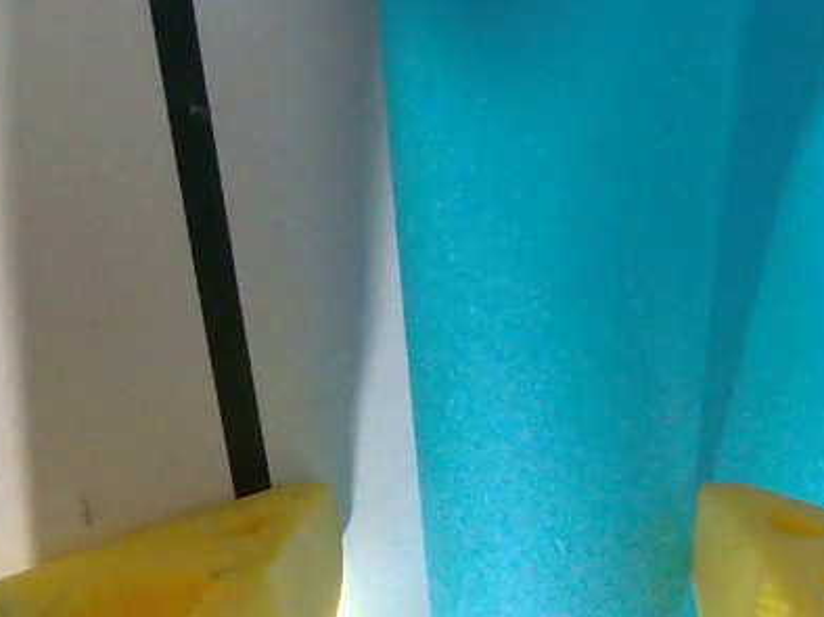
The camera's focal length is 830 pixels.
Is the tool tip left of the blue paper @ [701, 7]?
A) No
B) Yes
B
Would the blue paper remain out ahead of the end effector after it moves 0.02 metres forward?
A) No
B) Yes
B
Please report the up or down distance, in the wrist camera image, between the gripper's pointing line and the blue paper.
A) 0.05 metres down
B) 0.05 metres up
B
